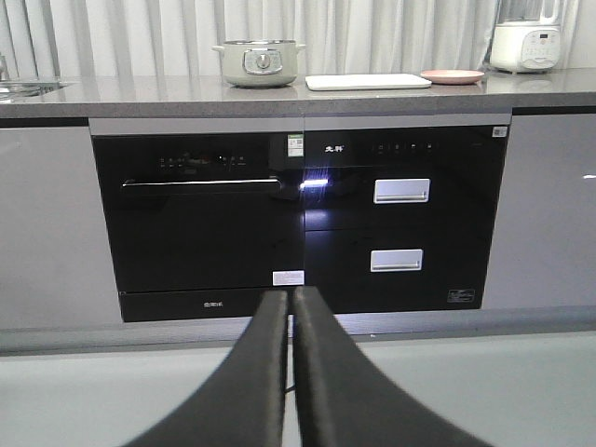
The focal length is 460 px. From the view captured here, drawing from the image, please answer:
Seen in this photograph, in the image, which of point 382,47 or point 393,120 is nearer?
point 393,120

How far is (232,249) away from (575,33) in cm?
165.8

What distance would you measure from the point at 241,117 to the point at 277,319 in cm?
120.8

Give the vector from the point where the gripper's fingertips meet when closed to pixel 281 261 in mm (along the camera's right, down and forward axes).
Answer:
(-18, 153, 1327)

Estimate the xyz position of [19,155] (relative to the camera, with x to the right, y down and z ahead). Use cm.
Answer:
(-73.5, -13.2, 127.4)

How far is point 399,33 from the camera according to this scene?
179.2 cm

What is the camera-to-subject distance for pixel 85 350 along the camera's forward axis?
153.6cm

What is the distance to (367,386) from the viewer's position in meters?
0.074

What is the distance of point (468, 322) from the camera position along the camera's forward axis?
5.192 ft

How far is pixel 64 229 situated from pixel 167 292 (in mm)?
358

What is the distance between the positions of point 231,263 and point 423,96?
0.747 meters

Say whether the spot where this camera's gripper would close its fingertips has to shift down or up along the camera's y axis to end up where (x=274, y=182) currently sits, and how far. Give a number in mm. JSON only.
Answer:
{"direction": "up", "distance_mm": 88}

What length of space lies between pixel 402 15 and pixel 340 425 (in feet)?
6.312

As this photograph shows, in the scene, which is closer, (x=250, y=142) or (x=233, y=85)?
(x=250, y=142)

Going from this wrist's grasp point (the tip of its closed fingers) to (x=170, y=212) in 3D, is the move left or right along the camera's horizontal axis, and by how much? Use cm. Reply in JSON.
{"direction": "left", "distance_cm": 34.4}

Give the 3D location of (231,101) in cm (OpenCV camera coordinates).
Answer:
(-15.1, -27.4, 124.7)

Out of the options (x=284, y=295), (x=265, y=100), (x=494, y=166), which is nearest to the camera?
(x=284, y=295)

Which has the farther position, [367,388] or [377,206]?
[377,206]

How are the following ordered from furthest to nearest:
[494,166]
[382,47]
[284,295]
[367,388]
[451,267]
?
1. [382,47]
2. [451,267]
3. [494,166]
4. [284,295]
5. [367,388]

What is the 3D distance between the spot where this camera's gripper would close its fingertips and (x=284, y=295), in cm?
0.7

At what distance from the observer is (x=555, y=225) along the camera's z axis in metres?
1.469

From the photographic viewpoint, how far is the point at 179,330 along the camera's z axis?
1.530 metres

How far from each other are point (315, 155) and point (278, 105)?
0.180m

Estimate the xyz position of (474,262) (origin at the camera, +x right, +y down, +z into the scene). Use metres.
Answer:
(0.599, 0.189, 1.486)

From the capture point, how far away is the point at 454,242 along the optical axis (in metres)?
1.455

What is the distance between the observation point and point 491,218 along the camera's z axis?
1428 mm

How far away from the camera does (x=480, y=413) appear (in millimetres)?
1269
